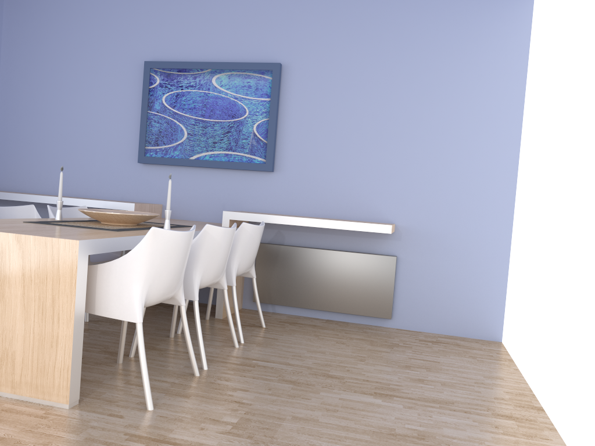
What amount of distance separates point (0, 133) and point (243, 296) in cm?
291

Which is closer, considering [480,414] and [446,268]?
[480,414]

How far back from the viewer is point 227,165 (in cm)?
440

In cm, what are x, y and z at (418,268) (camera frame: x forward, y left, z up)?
(411, -96, -36)

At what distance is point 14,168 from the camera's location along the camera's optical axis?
499cm

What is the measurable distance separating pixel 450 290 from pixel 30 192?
3.96 meters

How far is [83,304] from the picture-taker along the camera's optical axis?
7.27ft

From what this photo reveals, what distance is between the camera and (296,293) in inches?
168

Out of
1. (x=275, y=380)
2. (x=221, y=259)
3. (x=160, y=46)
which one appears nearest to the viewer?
(x=275, y=380)

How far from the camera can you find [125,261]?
2.28m

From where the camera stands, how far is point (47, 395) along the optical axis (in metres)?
2.20

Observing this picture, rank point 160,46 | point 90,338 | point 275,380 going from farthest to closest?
point 160,46 → point 90,338 → point 275,380

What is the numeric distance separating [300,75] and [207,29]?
3.10ft

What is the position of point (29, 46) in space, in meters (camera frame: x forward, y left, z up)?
(4.92, 2.56, 1.68)

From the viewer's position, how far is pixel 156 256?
2301 mm

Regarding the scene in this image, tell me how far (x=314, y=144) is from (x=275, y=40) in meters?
0.95

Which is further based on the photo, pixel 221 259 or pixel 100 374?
pixel 221 259

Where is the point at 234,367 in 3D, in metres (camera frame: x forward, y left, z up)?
(2.88, 0.35, -0.81)

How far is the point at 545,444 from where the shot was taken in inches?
86.6

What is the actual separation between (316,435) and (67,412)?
3.43 feet

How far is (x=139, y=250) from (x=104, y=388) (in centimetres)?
72

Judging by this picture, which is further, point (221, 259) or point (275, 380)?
point (221, 259)

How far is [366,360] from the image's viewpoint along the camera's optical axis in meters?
3.21
